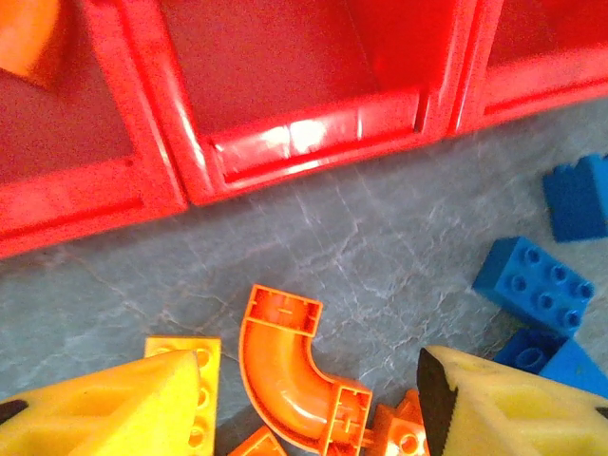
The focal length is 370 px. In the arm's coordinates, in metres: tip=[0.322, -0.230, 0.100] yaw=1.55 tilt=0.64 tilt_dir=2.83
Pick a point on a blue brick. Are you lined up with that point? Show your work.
Blue brick: pixel (522, 279)
Going straight down, the gripper lands at: (271, 333)
Error right in the image ≈ 0.122 m
Error up in the image ≈ 0.023 m
Image right, in the arm's axes = (cos(yaw), sin(yaw)) = (cos(1.55), sin(1.55)) = (0.021, 1.000)
Image up, in the arm's axes = (-sin(yaw), cos(yaw)) = (-1.000, 0.021)
Move = error right * image right + error up * image up = 0.122 * (0.021, 1.000) + 0.023 * (-1.000, 0.021) = (-0.020, 0.122) m
New position = tip + move = (0.322, -0.230) + (-0.020, 0.122) = (0.302, -0.108) m
Distance to move = sqrt((-0.020)^2 + 0.122^2) = 0.124 m
Lined up (within 0.02 m)? 0.124 >= 0.02, so no
